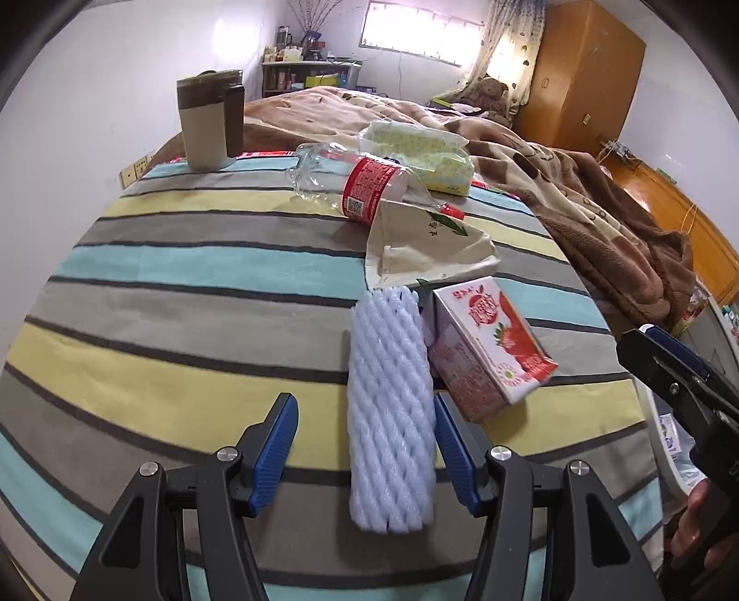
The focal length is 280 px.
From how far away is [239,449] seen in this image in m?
0.078

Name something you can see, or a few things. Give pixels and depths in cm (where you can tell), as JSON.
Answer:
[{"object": "clear bottle", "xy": [351, 180]}, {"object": "brown-and-cream mug", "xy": [210, 123], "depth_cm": 22.1}, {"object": "crumpled cloth bag", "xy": [425, 250], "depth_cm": 19.5}, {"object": "strawberry milk carton", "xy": [485, 342], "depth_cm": 13.1}, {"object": "white foam net", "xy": [390, 407]}]

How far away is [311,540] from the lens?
0.093m

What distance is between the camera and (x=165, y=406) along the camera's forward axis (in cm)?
11.5

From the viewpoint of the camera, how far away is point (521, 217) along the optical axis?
0.323m

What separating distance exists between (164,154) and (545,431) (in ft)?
2.431

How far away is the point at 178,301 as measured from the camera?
0.513 feet

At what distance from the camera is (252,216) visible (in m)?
0.224

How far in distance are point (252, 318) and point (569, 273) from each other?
1.047 ft

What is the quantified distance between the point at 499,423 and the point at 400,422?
75 mm

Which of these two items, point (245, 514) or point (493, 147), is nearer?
point (245, 514)

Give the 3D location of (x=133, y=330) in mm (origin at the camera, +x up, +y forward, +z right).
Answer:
(-4, 137, -149)

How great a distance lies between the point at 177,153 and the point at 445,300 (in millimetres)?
599

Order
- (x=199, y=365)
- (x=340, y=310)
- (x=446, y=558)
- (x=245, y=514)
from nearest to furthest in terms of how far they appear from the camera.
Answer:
(x=245, y=514), (x=446, y=558), (x=199, y=365), (x=340, y=310)

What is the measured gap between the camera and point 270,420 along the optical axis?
0.312ft

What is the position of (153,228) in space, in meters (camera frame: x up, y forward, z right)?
(0.090, 0.199, -0.200)

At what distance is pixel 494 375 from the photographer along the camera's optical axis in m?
0.119

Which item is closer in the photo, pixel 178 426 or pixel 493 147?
pixel 178 426
